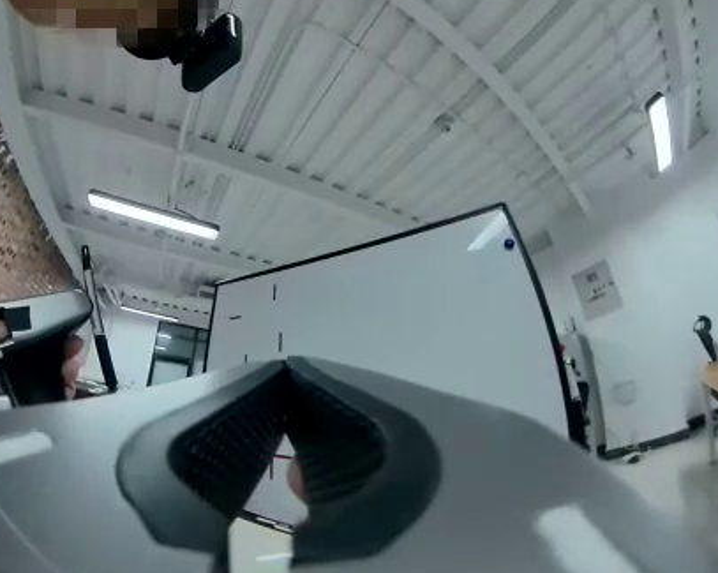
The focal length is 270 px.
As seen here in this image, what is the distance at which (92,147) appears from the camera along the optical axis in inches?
50.87

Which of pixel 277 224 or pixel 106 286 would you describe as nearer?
pixel 277 224

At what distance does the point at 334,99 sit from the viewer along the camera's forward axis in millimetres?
1497

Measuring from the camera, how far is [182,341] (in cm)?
413.4

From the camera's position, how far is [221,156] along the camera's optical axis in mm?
1629

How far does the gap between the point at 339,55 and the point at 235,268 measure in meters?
2.88

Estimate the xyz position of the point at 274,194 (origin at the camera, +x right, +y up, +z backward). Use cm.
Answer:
(-77.6, 85.4, -229.8)

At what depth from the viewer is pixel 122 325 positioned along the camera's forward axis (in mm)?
3533

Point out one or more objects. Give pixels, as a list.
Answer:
- marker (104,353)

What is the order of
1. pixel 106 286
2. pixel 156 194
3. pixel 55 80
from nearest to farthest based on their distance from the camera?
pixel 55 80 → pixel 156 194 → pixel 106 286

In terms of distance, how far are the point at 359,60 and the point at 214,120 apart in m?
1.09

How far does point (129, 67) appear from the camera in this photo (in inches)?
34.73

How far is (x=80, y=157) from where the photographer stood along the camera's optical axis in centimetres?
133.5

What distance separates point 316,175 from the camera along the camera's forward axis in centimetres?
214.6

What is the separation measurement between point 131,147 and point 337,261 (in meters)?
2.05

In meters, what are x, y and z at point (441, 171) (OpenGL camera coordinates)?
(0.793, 1.000, -2.312)

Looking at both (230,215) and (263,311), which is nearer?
(263,311)

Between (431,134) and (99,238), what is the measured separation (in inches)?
160.58
